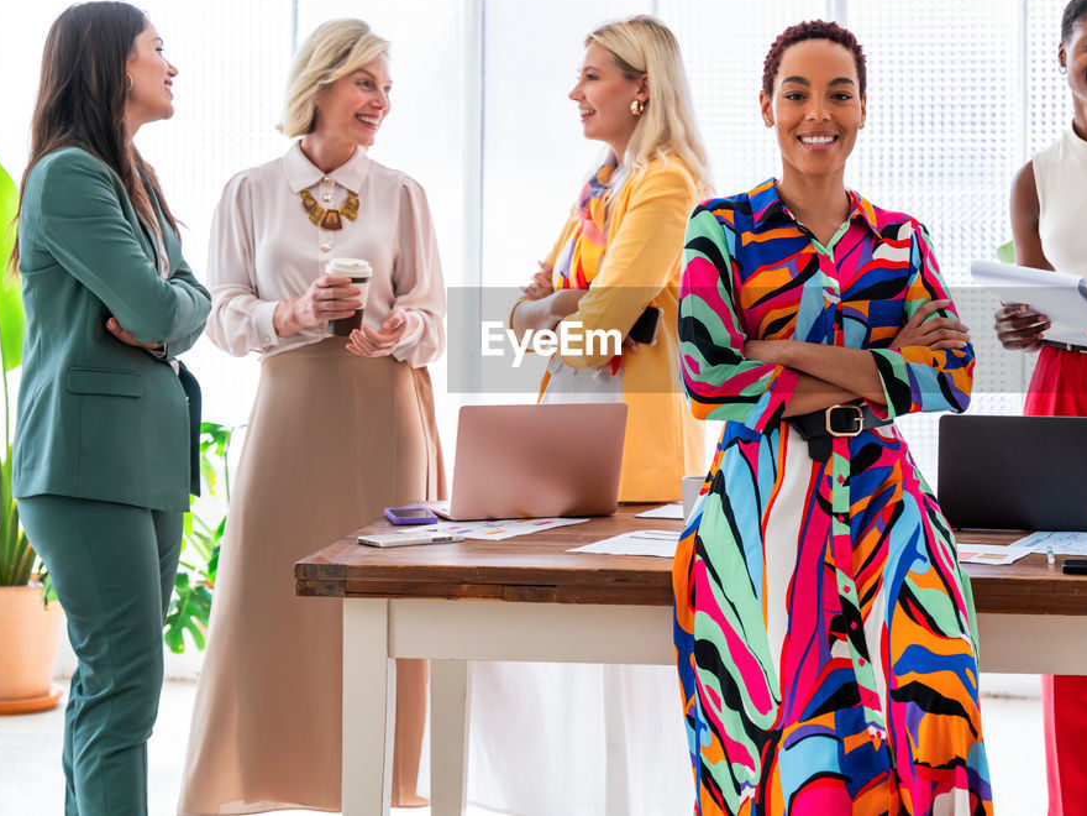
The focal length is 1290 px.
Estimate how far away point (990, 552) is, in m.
1.975
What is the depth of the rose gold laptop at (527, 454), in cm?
230.7
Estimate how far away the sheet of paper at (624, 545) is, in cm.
208.4
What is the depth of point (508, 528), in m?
2.240
